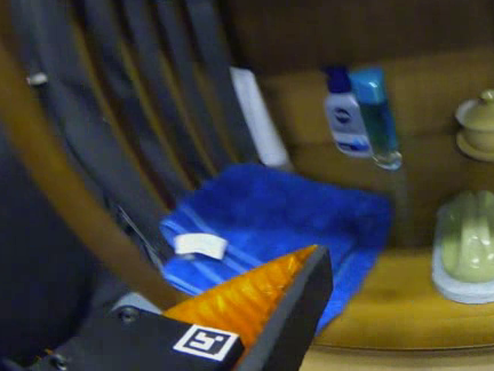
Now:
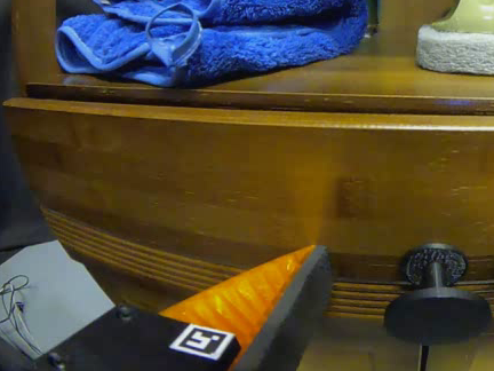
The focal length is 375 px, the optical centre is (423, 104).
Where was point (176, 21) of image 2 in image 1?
hidden
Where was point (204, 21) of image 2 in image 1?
hidden
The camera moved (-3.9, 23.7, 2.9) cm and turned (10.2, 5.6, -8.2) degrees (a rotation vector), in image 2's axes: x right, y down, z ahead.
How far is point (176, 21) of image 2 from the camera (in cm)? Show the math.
Same point in image 1: hidden, so can't triangulate
Depth by eye ≈ 15.0 cm
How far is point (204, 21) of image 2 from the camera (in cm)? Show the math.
Same point in image 1: hidden, so can't triangulate
Depth by eye ≈ 15.5 cm
